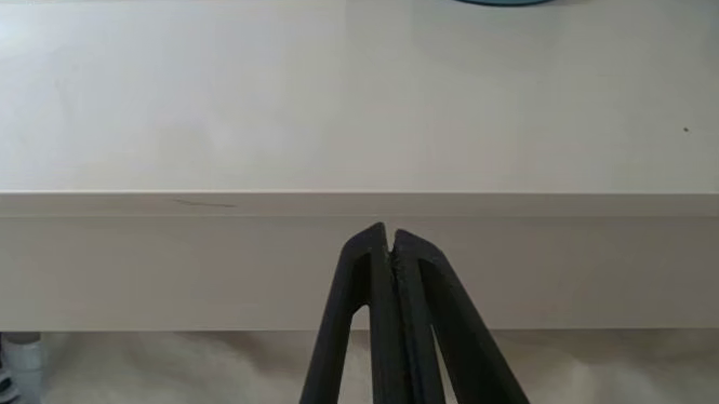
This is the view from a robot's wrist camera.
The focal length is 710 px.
**Question:** How far away does pixel (x=575, y=169) sit from the point where this was shot (millimetres)? Format: JSON
**Answer:** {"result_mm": 356}

**Question:** Depth to pixel (x=399, y=7), please. Answer in millimetres. Format: JSON
**Answer:** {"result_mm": 513}

**Question:** Which is nearer to the camera, would you say: pixel (x=318, y=85) or pixel (x=119, y=13)? Format: JSON
**Answer:** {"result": "pixel (x=318, y=85)"}

**Question:** How far away does pixel (x=201, y=398) sit from the point where this was shot (millimetres)? Format: JSON
**Answer:** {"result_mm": 625}

